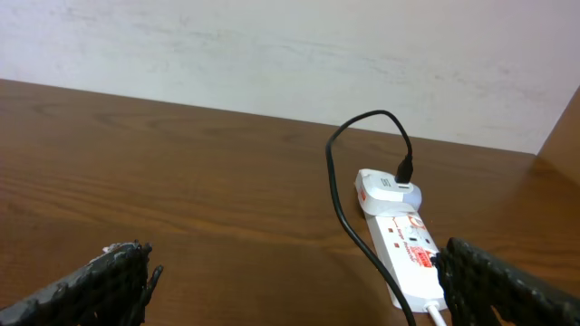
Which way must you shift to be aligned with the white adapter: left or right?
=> Right
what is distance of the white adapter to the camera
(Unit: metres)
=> Roughly 0.334 m
